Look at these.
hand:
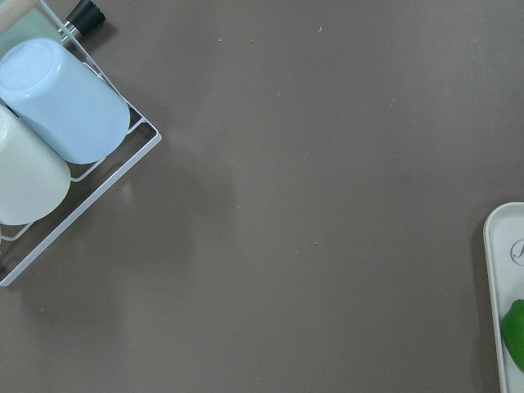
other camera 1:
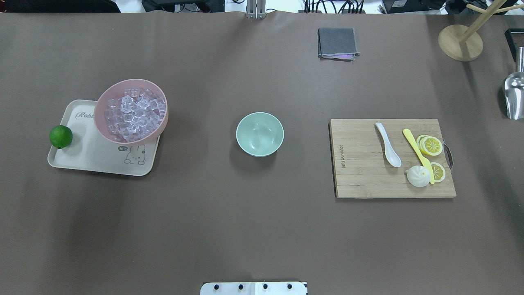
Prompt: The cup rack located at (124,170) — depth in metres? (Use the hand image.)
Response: 0.413 meters

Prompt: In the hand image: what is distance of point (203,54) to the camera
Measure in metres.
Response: 0.448 meters

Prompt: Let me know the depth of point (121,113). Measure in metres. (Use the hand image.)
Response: 0.330 meters

